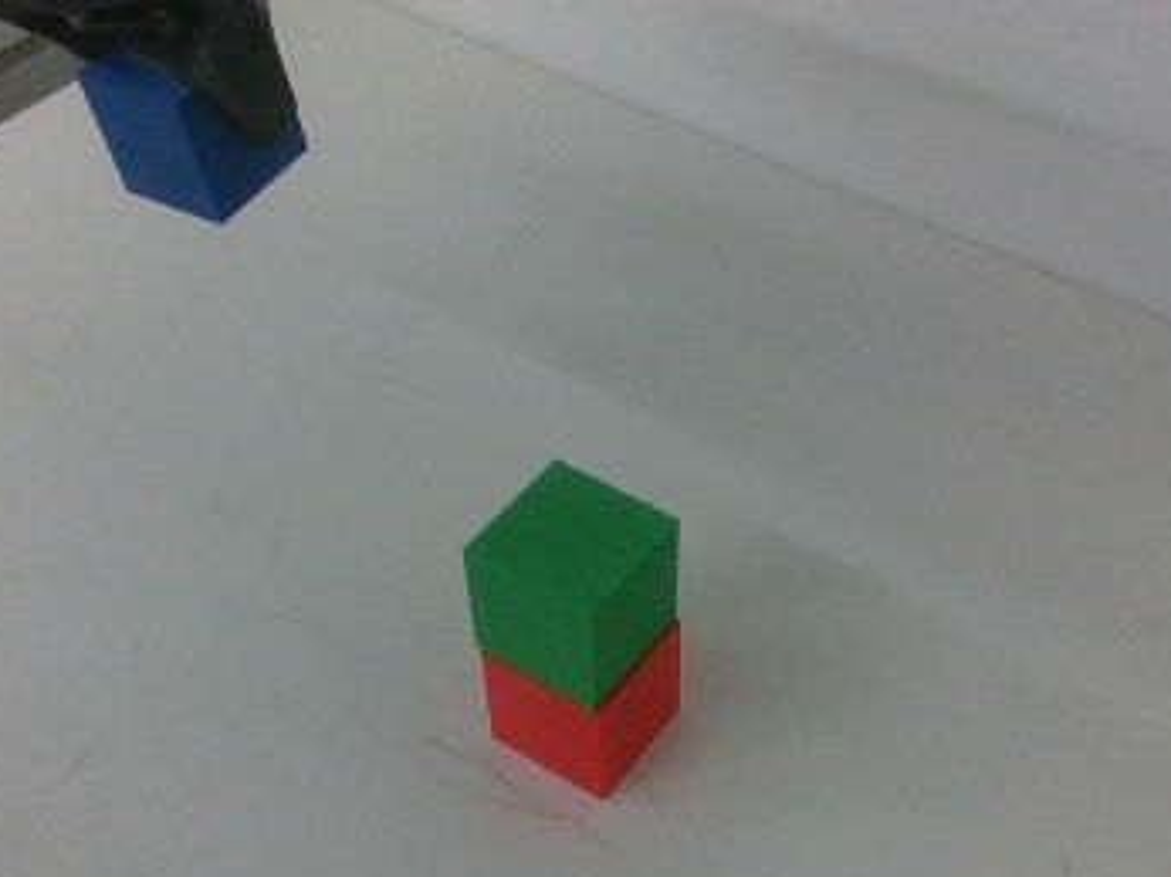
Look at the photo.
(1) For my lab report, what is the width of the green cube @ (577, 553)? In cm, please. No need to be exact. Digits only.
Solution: 7
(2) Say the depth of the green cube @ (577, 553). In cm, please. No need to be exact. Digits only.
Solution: 48
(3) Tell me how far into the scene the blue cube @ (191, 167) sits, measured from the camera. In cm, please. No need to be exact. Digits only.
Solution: 50
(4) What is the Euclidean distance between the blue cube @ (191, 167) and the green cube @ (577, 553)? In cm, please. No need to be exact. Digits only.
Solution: 18
